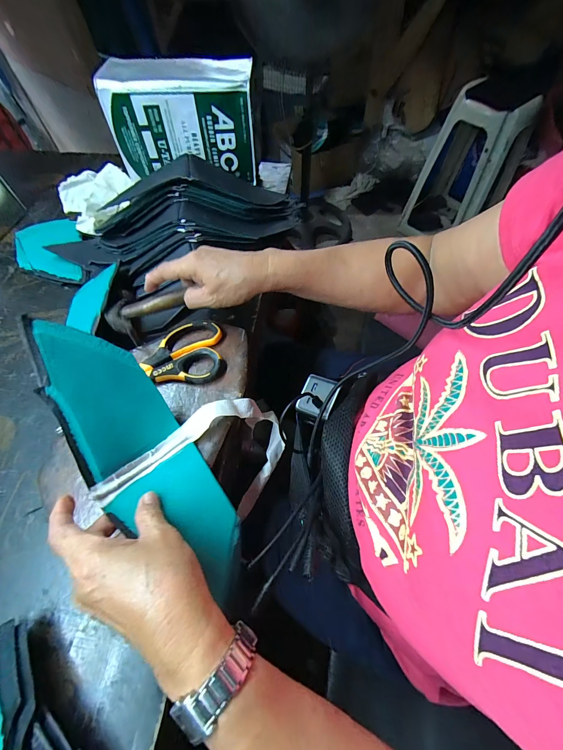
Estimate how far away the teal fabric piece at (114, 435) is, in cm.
28.7
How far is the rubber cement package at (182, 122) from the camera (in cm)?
52.8
